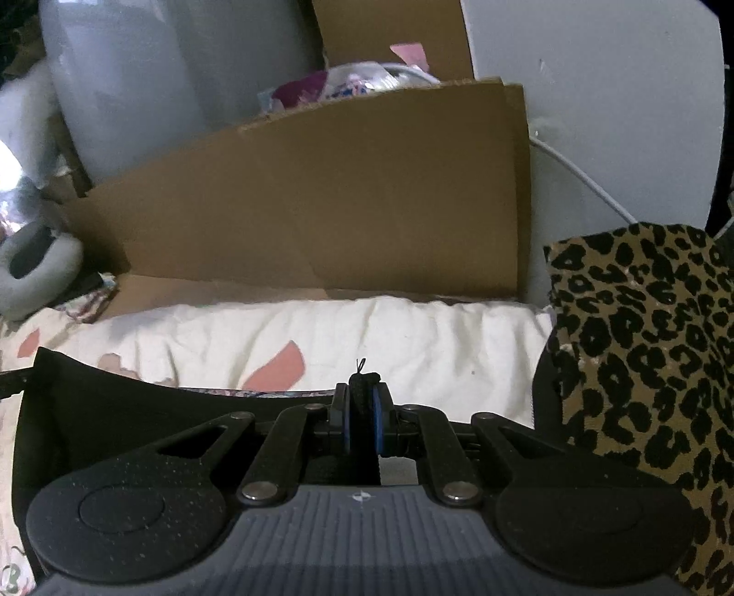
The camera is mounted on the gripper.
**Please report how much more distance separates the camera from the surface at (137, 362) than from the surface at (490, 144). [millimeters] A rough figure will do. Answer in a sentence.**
Subtracting the depth of the surface at (490, 144) from that of the surface at (137, 362) gives 163 millimetres.

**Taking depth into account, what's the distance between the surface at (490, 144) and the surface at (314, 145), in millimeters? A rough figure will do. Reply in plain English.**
Straight-line distance, the surface at (490, 144) to the surface at (314, 145): 139 millimetres.

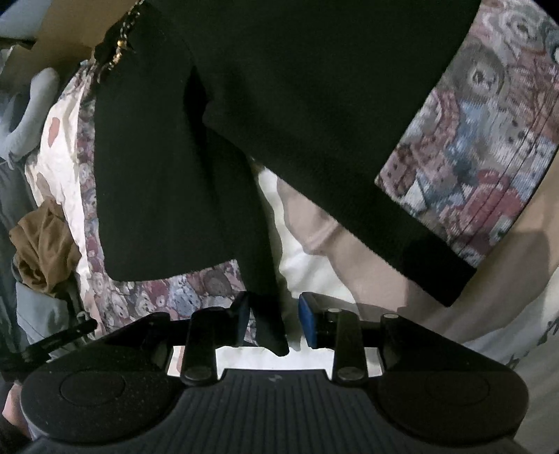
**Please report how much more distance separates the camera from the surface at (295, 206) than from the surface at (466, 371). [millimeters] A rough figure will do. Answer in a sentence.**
Subtracting the depth of the surface at (466, 371) from that of the surface at (295, 206) gives 108 millimetres.

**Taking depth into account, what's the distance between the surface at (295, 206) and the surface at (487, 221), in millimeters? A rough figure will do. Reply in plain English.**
Straight-line distance, the surface at (295, 206) to the surface at (487, 221): 112 millimetres.

